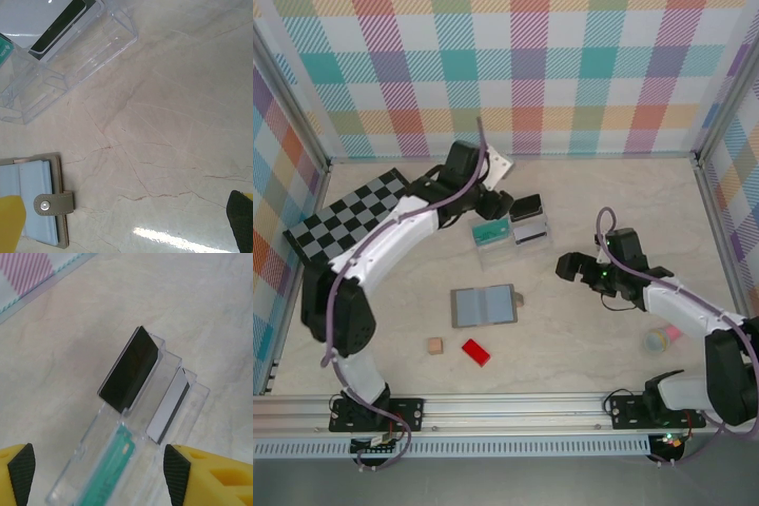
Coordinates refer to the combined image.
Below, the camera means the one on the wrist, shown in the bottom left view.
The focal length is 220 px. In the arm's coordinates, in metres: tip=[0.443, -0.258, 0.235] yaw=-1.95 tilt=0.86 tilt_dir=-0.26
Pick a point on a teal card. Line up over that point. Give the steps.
Teal card: pixel (109, 472)
Spot straight below the gripper: (116, 460)
Offset right in the image ≈ -0.008 m
Offset up in the image ≈ -0.011 m
Image right, in the arm's axes = (cos(yaw), sin(yaw)) = (cos(-1.95), sin(-1.95)) = (-0.370, -0.929)
Image up, in the arm's axes = (-sin(yaw), cos(yaw)) = (0.929, -0.370)
Move = offset right × image right + offset up × image up = -0.008 × (-0.370, -0.929) + (-0.011) × (0.929, -0.370) = (-0.007, 0.012) m
New position = tip + move = (0.443, -0.258) + (-0.007, 0.012) = (0.436, -0.246) m
Length of the move = √((-0.007)² + 0.012²) = 0.014 m
Lined up before moving (within 0.02 m)? 0.014 < 0.02, so yes
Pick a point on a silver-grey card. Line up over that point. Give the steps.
Silver-grey card: pixel (169, 406)
Spot straight below the gripper: (116, 460)
Offset right in the image ≈ 0.061 m
Offset up in the image ≈ 0.055 m
Image right, in the arm's axes = (cos(yaw), sin(yaw)) = (cos(-1.95), sin(-1.95)) = (-0.370, -0.929)
Image up, in the arm's axes = (-sin(yaw), cos(yaw)) = (0.929, -0.370)
Move = offset right × image right + offset up × image up = 0.061 × (-0.370, -0.929) + 0.055 × (0.929, -0.370) = (0.029, -0.077) m
New position = tip + move = (0.443, -0.258) + (0.029, -0.077) = (0.472, -0.335) m
Length of the move = √(0.029² + (-0.077)²) = 0.082 m
Lined up before moving (within 0.02 m)? 0.082 ≥ 0.02, so no
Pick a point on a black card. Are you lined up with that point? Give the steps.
Black card: pixel (131, 370)
Spot straight below the gripper: (116, 460)
Offset right in the image ≈ 0.020 m
Offset up in the image ≈ 0.087 m
Image right, in the arm's axes = (cos(yaw), sin(yaw)) = (cos(-1.95), sin(-1.95)) = (-0.370, -0.929)
Image up, in the arm's axes = (-sin(yaw), cos(yaw)) = (0.929, -0.370)
Move = offset right × image right + offset up × image up = 0.020 × (-0.370, -0.929) + 0.087 × (0.929, -0.370) = (0.073, -0.051) m
New position = tip + move = (0.443, -0.258) + (0.073, -0.051) = (0.516, -0.309) m
Length of the move = √(0.073² + (-0.051)²) = 0.089 m
Lined up (within 0.02 m)? 0.089 ≥ 0.02, so no
